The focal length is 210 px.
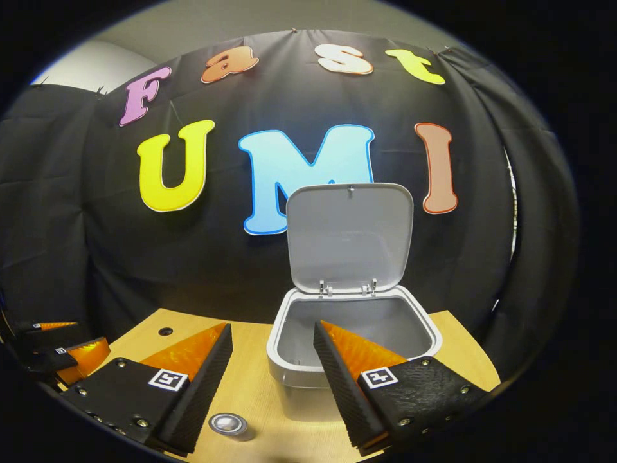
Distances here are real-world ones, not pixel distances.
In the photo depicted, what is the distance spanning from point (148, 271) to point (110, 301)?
292 millimetres

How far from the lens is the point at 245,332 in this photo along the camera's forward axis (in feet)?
1.76

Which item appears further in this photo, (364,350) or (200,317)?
(200,317)

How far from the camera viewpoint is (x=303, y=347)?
34.5 centimetres

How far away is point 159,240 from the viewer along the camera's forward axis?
1.714 feet

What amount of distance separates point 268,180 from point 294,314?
1.136 feet

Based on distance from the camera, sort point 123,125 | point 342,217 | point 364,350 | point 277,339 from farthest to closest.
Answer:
point 123,125
point 342,217
point 277,339
point 364,350

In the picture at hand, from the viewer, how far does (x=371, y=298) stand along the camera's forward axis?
31.3cm

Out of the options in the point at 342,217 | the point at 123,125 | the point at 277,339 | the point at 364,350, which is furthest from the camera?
the point at 123,125

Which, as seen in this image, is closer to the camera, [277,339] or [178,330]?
[277,339]

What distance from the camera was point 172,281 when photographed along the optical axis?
55.0 cm

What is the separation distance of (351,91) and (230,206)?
1.698 feet

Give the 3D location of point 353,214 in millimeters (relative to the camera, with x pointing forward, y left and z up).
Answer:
(283, -64, 27)

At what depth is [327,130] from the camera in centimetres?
46.7

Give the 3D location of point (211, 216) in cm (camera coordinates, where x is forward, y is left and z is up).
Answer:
(50.6, 25.8, 4.8)

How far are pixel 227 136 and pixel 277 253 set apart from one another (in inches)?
15.14

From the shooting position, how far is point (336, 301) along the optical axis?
32.0 cm

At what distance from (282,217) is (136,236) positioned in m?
0.51

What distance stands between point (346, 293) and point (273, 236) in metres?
0.26

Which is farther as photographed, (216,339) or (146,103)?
(146,103)

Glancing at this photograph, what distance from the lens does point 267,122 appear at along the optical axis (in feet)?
1.54

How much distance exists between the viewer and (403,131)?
46.1 cm

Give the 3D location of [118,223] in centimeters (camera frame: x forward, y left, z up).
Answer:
(49.2, 65.5, 4.0)
